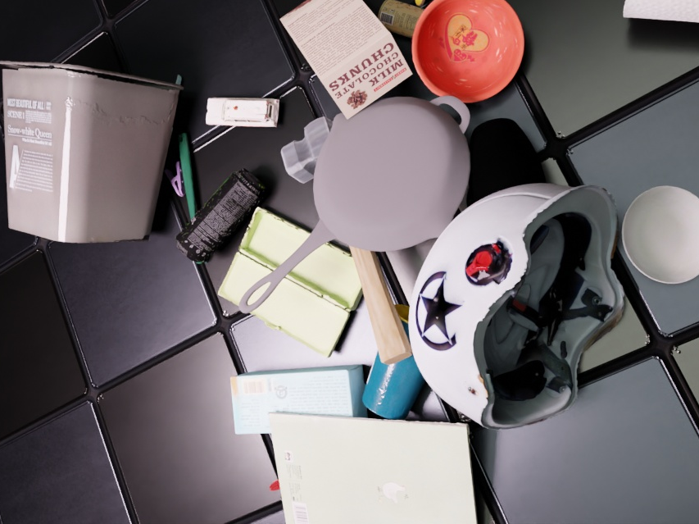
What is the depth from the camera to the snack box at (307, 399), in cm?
95.6
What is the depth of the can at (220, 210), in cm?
100.8
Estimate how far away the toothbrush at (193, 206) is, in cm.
106.1
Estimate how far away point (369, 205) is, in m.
0.862
